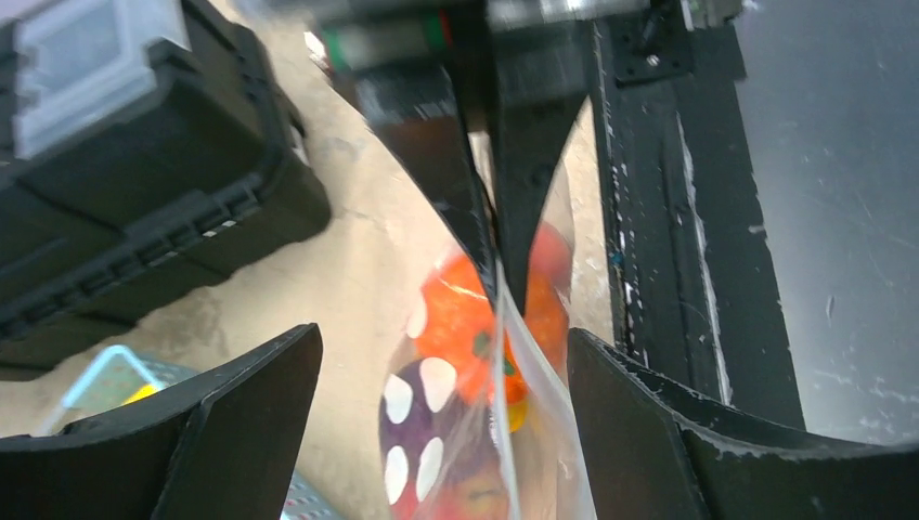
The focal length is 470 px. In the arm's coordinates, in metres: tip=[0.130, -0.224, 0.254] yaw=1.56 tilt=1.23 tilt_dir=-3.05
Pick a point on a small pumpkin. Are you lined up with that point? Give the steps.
Small pumpkin: at (454, 338)
Where the gripper would land if it went straight down: (492, 372)
Error right in the picture ≈ -0.020 m
Error up in the picture ≈ 0.019 m
Picture right, in the arm's axes = (cos(yaw), sin(yaw)) = (cos(1.56), sin(1.56)) = (0.011, 1.000)
Picture up, in the arm's axes = (-sin(yaw), cos(yaw)) = (-1.000, 0.011)
Move = error right × picture right + error up × picture up = -0.020 × (0.011, 1.000) + 0.019 × (-1.000, 0.011) = (-0.019, -0.020) m
Target = tip + move = (0.130, -0.224) + (-0.019, -0.020) = (0.111, -0.244) m
Length of the move = √((-0.019)² + (-0.020)²) = 0.028 m
Lined up (within 0.02 m)? 0.028 ≥ 0.02, so no
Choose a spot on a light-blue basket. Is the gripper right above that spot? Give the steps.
Light-blue basket: at (119, 373)
Where the gripper would land if it went straight down: (492, 372)
Error right in the picture ≈ -0.352 m
Error up in the picture ≈ 0.024 m
Picture right, in the arm's axes = (cos(yaw), sin(yaw)) = (cos(1.56), sin(1.56)) = (0.011, 1.000)
Picture up, in the arm's axes = (-sin(yaw), cos(yaw)) = (-1.000, 0.011)
Move = error right × picture right + error up × picture up = -0.352 × (0.011, 1.000) + 0.024 × (-1.000, 0.011) = (-0.028, -0.352) m
Target = tip + move = (0.130, -0.224) + (-0.028, -0.352) = (0.102, -0.576) m
Length of the move = √((-0.028)² + (-0.352)²) = 0.353 m
Lined up (within 0.02 m)? 0.353 ≥ 0.02, so no
